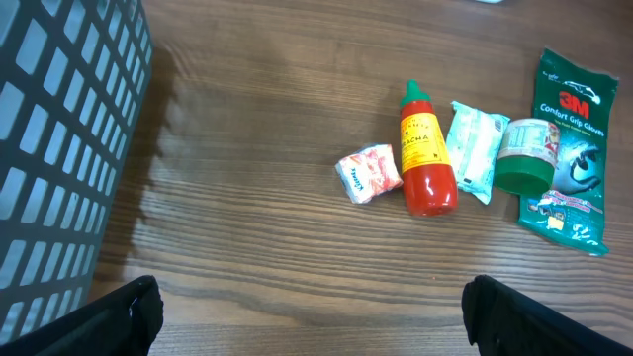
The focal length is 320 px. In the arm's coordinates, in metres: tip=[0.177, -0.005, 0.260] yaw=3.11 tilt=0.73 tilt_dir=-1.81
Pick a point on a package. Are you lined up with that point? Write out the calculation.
Package: pixel (478, 128)
Going straight down, the gripper lands at: (270, 269)
Offset right in the image ≈ 0.266 m
Offset up in the image ≈ 0.184 m
Image right, in the arm's axes = (cos(yaw), sin(yaw)) = (cos(3.11), sin(3.11)) = (-1.000, 0.032)
Image up, in the arm's axes = (-sin(yaw), cos(yaw)) = (-0.032, -1.000)
Move = offset right * image right + offset up * image up = 0.266 * (-1.000, 0.032) + 0.184 * (-0.032, -1.000) = (-0.272, -0.175) m
Goal = tip + move = (0.177, -0.005) + (-0.272, -0.175) = (-0.095, -0.180) m
Length of the move = sqrt((-0.272)^2 + (-0.175)^2) = 0.323 m
Lined up (within 0.02 m)? 0.323 >= 0.02, so no
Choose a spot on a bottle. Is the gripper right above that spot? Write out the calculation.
Bottle: pixel (427, 169)
Going straight down, the gripper lands at: (270, 269)
Offset right in the image ≈ 0.173 m
Offset up in the image ≈ 0.113 m
Image right, in the arm's axes = (cos(yaw), sin(yaw)) = (cos(3.11), sin(3.11)) = (-1.000, 0.032)
Image up, in the arm's axes = (-sin(yaw), cos(yaw)) = (-0.032, -1.000)
Move = offset right * image right + offset up * image up = 0.173 * (-1.000, 0.032) + 0.113 * (-0.032, -1.000) = (-0.177, -0.107) m
Goal = tip + move = (0.177, -0.005) + (-0.177, -0.107) = (0.000, -0.112) m
Length of the move = sqrt((-0.177)^2 + (-0.107)^2) = 0.207 m
Lined up (within 0.02 m)? 0.207 >= 0.02, so no
